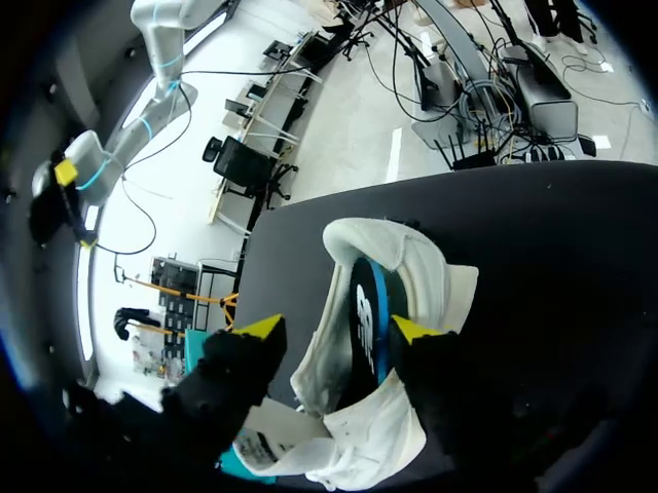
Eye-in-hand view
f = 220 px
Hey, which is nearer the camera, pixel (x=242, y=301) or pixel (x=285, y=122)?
Pixel (x=242, y=301)
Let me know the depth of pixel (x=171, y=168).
8 ft
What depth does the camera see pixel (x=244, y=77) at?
9 ft
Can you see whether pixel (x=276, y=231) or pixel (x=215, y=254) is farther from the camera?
Pixel (x=215, y=254)
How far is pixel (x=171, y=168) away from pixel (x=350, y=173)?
8 ft
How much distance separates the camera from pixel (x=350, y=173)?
6 ft
